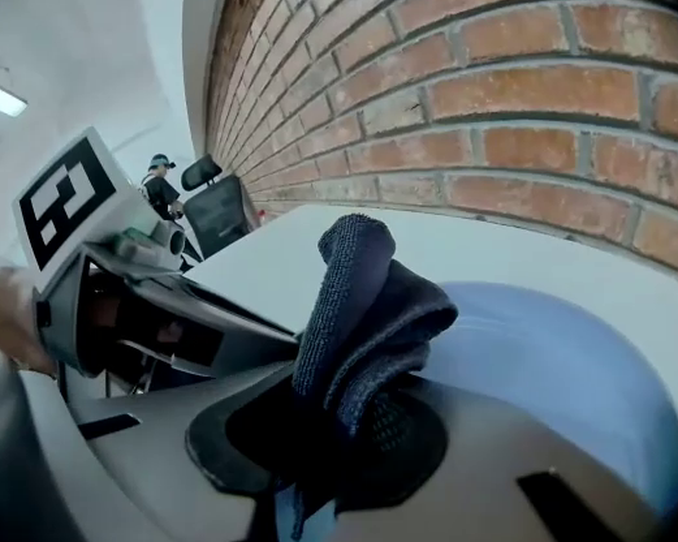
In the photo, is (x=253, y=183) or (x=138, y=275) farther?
(x=253, y=183)

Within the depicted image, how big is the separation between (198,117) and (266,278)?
1391 mm

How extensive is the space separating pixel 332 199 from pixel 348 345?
46.8 cm

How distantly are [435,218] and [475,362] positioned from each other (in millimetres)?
232

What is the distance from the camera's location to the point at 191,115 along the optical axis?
79.4 cm

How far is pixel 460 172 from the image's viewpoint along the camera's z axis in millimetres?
225

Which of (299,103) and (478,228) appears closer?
(478,228)

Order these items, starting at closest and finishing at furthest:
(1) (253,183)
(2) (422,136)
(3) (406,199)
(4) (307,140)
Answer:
(2) (422,136), (3) (406,199), (4) (307,140), (1) (253,183)

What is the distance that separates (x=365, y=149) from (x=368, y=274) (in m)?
0.329

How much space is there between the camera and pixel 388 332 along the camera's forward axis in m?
0.073

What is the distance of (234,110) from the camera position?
0.608 m

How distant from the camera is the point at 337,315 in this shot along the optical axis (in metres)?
0.074

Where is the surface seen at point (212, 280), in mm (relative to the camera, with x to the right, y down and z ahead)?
(-269, 23, 373)

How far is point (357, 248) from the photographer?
0.077 metres

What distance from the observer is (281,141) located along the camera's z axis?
0.505 m

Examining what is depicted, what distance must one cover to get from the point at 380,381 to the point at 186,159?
2.811 m

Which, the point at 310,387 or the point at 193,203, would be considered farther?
the point at 193,203

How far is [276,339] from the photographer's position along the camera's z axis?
110mm

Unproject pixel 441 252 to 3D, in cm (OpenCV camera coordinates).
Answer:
(12.8, -2.3, 23.3)

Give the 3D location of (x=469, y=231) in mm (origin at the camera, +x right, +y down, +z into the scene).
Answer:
(175, -51, 238)

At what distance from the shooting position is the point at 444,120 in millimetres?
196

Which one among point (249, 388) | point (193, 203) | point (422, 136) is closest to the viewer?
point (249, 388)

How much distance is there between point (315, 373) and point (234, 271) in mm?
367
